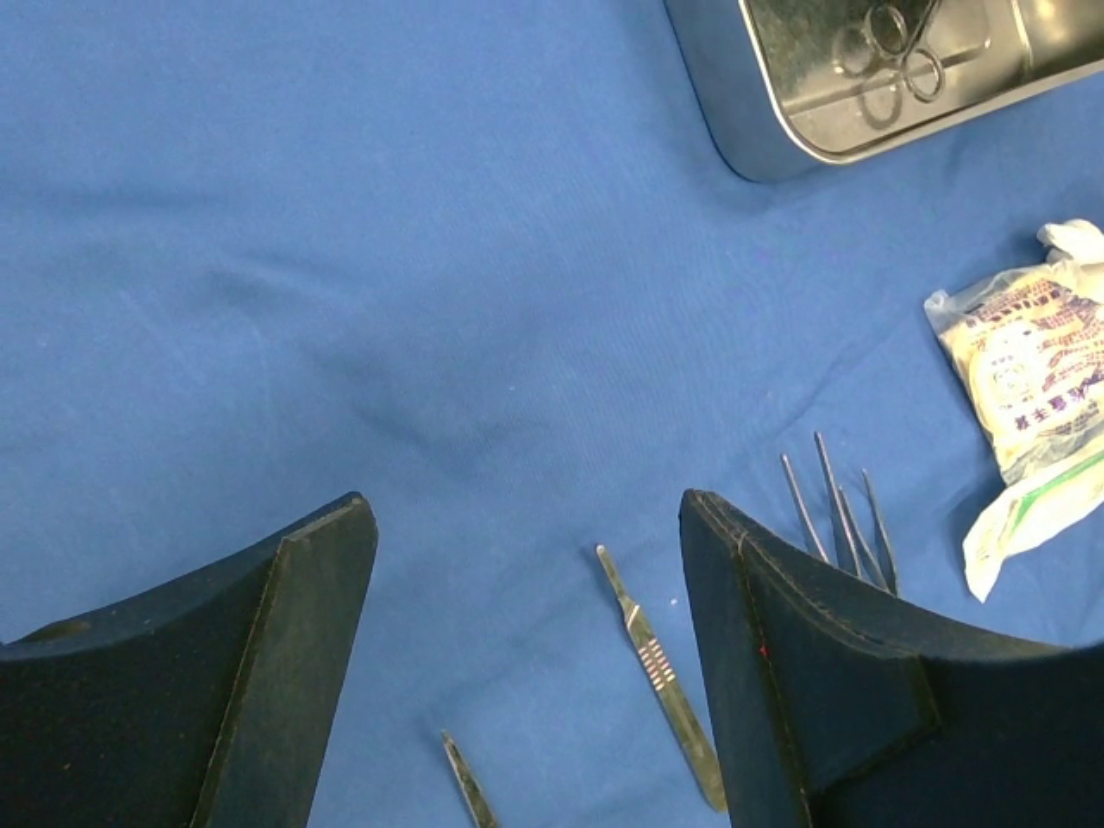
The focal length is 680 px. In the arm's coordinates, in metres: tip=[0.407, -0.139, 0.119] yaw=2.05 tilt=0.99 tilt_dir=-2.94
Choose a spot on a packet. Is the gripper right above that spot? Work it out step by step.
Packet: pixel (1022, 335)
Spot straight below the gripper: (433, 492)
Gap right in the picture ≈ 0.267 m
Gap up in the picture ≈ 0.067 m
Picture right, in the arm's axes = (cos(yaw), sin(yaw)) = (cos(2.05), sin(2.05)) = (-0.461, 0.887)
Picture up, in the arm's axes = (-sin(yaw), cos(yaw)) = (-0.887, -0.461)
Move = gap right × picture right + gap up × picture up = 0.267 × (-0.461, 0.887) + 0.067 × (-0.887, -0.461) = (-0.183, 0.206) m
New position = tip + move = (0.407, -0.139) + (-0.183, 0.206) = (0.224, 0.067) m
Distance to move = √((-0.183)² + 0.206²) = 0.276 m
Lined up (within 0.02 m)? 0.276 ≥ 0.02, so no
